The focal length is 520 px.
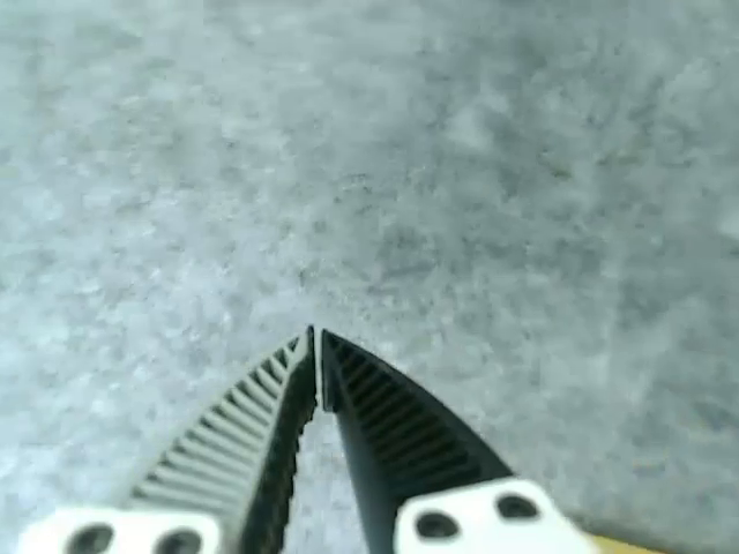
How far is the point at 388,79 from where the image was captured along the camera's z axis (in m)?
0.115

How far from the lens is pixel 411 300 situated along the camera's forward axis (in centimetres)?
13.2

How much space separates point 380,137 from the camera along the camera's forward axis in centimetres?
11.9

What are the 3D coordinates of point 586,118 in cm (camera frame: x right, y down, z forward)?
(5.0, -3.4, 11.6)

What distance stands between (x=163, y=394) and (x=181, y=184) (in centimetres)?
5.9

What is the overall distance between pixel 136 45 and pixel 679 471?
175 millimetres

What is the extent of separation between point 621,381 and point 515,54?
3.35 inches

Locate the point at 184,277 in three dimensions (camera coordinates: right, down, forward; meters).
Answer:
(-0.044, 0.001, 0.134)

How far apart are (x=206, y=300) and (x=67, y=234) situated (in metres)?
0.038

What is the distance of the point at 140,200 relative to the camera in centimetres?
12.9

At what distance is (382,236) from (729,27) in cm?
8.5

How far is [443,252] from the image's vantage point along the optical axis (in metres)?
0.128

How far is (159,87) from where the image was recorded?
12.0 cm

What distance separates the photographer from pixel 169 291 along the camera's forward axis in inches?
5.32

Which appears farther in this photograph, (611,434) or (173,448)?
(611,434)

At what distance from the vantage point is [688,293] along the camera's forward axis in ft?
0.418

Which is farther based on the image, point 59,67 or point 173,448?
point 59,67

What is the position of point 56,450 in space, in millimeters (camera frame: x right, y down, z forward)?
(-89, 53, 155)

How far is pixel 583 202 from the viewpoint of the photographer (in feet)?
0.401

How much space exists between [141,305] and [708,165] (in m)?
0.140
